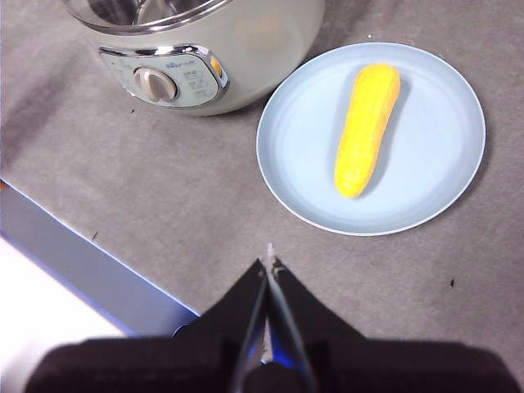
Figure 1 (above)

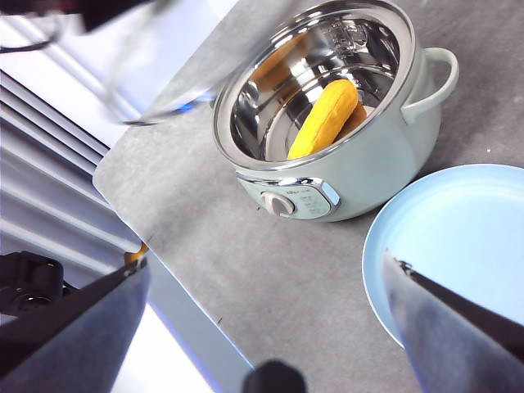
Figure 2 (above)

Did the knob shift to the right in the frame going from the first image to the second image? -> yes
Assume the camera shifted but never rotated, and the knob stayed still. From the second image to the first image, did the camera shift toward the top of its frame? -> no
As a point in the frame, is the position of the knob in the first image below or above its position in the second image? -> above
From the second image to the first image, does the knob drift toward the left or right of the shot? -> left
